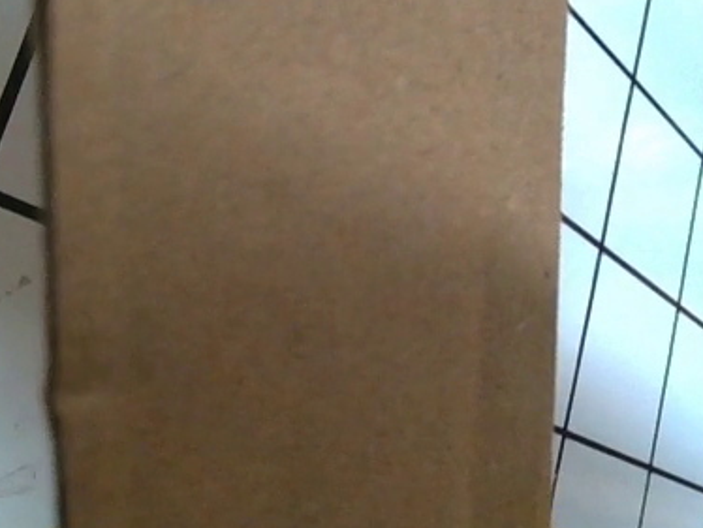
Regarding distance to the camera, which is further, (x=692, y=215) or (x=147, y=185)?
(x=692, y=215)

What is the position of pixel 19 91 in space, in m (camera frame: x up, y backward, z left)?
(0.046, -0.194, 0.089)

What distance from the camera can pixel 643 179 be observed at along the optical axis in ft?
1.431

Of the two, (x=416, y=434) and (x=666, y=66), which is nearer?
(x=416, y=434)

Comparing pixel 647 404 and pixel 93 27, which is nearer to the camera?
pixel 93 27

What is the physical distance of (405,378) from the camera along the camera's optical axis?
61mm

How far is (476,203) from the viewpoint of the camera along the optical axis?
6.3 centimetres

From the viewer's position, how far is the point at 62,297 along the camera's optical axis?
5.2 centimetres

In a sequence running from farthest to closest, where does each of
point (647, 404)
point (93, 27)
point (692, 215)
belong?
1. point (692, 215)
2. point (647, 404)
3. point (93, 27)

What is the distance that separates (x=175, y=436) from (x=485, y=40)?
0.040m

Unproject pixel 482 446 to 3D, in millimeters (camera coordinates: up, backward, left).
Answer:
(-16, -64, -11)

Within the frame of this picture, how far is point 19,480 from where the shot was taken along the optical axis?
191 millimetres

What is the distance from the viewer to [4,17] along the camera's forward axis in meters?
0.192

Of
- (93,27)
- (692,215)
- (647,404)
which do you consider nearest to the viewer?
(93,27)

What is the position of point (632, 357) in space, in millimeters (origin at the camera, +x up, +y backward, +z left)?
(-53, -426, -157)

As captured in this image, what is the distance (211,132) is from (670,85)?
46.0 centimetres

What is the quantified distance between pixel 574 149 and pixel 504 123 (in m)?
0.339

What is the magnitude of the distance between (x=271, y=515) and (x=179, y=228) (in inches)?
0.93

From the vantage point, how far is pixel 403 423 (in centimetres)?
6.1

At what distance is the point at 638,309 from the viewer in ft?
1.415

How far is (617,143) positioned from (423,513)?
0.387 m

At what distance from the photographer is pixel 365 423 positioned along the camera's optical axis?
60 mm

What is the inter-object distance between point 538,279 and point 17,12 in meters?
0.180
